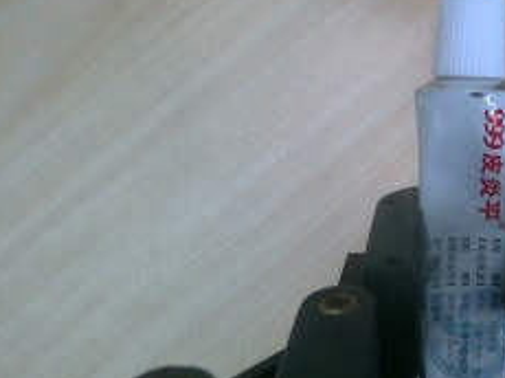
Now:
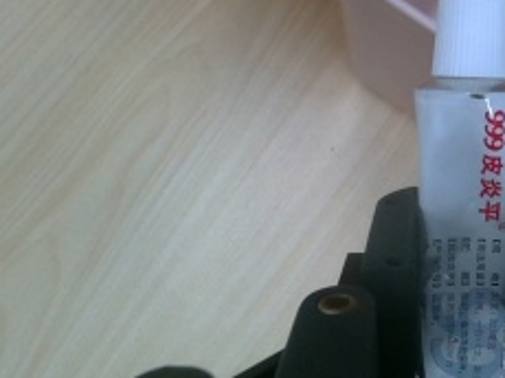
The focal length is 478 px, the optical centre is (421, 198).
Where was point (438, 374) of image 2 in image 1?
moved
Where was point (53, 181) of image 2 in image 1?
out of view
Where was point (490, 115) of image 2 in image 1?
moved
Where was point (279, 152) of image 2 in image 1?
[360, 16]
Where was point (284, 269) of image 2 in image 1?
[329, 176]
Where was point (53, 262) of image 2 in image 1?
out of view
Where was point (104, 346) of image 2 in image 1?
[31, 224]
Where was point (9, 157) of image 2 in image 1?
out of view
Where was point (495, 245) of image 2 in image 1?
moved
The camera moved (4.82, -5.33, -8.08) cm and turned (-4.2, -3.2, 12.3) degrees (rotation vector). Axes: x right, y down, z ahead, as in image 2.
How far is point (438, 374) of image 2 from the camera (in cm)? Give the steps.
In image 1: it moved, so can't triangulate
Depth ≈ 9.7 cm
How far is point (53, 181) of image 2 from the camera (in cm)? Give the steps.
In image 1: out of view, so can't triangulate
Depth ≈ 24.5 cm
